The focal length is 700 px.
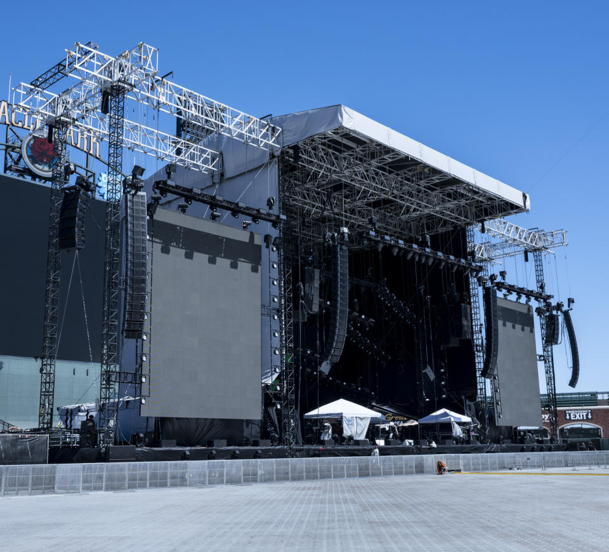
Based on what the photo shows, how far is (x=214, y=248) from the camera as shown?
27.1 m

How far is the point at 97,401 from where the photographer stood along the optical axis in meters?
28.1

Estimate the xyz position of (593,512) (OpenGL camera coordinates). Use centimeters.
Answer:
(470, -384, -1134)

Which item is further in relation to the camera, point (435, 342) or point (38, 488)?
point (435, 342)

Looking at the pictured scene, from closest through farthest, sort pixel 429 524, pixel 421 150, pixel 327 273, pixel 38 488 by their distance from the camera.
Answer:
pixel 429 524 < pixel 38 488 < pixel 421 150 < pixel 327 273

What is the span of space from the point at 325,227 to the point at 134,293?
21.5 meters

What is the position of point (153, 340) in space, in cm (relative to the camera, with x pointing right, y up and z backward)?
(-526, -223, -2422)

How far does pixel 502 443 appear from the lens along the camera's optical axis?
1428 inches

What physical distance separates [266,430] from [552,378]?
2220 cm

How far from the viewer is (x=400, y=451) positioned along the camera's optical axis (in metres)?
30.5

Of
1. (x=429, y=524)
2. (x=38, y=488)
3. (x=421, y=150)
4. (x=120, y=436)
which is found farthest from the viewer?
(x=421, y=150)

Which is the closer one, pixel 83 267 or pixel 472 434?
pixel 472 434

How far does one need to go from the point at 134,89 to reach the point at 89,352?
964 inches

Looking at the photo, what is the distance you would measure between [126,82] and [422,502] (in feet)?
56.3

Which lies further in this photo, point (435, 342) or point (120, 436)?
point (435, 342)

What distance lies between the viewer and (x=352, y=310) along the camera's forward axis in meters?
42.1

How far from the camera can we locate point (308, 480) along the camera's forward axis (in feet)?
72.6

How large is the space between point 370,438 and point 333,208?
12753 mm

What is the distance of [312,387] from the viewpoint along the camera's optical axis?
133 feet

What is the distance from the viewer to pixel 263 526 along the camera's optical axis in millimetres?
10141

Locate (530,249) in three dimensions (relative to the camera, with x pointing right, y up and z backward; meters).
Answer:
(14.63, 1.73, -45.19)

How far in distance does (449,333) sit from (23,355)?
2548 centimetres

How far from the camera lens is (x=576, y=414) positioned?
5778 centimetres
